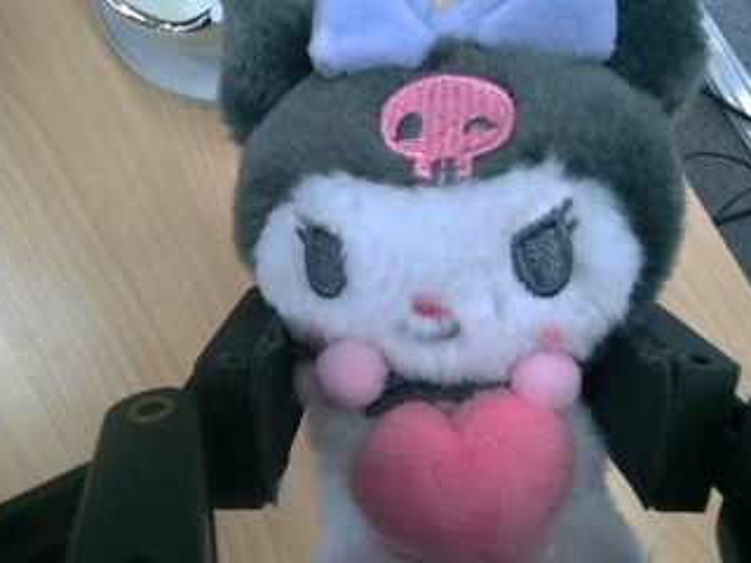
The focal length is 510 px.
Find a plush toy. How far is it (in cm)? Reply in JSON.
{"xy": [458, 191], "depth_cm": 7.0}
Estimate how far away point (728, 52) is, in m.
1.081
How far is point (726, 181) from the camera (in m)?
1.046
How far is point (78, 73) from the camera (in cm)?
32.7
